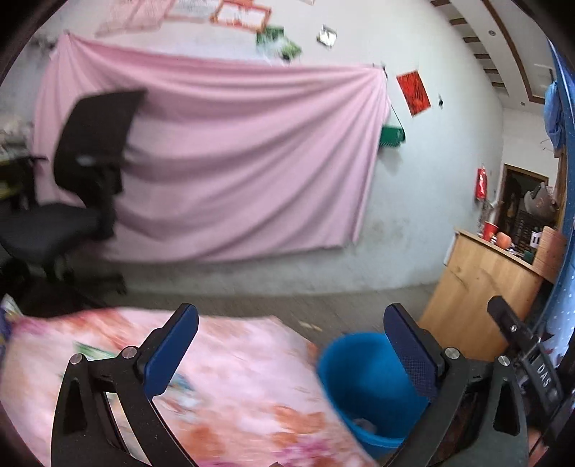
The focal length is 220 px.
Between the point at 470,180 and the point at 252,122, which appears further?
the point at 470,180

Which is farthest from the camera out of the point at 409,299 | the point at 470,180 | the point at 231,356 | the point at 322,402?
the point at 470,180

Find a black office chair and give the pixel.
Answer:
(82, 172)

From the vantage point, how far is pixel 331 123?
100.5cm

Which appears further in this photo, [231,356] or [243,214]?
[243,214]

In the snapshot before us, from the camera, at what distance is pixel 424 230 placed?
5.496 ft

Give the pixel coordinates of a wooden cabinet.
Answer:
(481,287)

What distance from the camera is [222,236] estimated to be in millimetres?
992

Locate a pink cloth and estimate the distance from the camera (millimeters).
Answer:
[233, 161], 901 millimeters

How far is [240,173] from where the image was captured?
3.081 feet

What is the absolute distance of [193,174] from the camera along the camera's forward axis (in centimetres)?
85.6

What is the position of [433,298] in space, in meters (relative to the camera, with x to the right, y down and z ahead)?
(0.572, 0.221, 0.715)

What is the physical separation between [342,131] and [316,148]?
0.179m

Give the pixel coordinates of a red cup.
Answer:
[489,230]

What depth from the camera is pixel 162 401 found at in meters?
0.175

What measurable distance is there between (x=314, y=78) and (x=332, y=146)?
379 mm

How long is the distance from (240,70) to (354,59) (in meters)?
0.710

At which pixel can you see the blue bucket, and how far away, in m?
(363, 380), 0.431 m

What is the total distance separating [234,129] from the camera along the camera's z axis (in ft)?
2.811

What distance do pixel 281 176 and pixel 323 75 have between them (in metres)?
0.597

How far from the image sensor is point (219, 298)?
1178 millimetres

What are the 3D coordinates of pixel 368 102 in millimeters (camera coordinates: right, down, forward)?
(451, -787, 1005)
